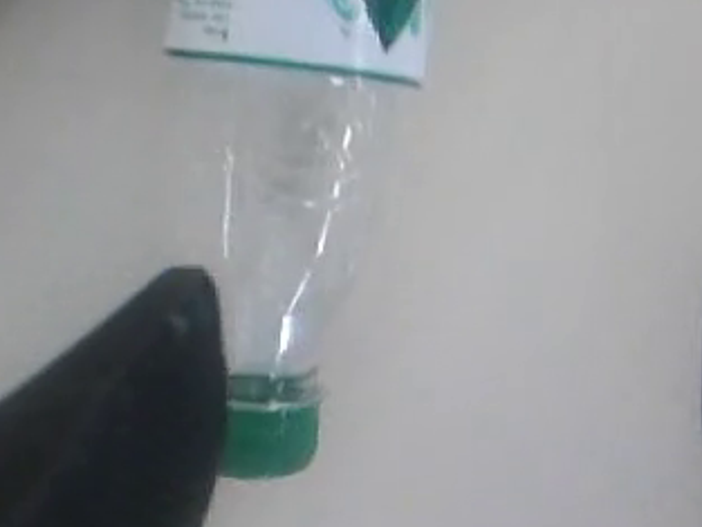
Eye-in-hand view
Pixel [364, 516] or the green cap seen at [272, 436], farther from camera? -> pixel [364, 516]
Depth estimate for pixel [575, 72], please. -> 31.3 cm
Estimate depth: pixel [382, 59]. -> 24.6 cm
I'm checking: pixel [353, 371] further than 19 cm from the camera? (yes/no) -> yes
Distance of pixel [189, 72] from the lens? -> 31.5 cm
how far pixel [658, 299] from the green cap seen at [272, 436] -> 12.0 cm
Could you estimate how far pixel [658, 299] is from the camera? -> 32.1 cm
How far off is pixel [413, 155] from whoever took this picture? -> 31.6 cm
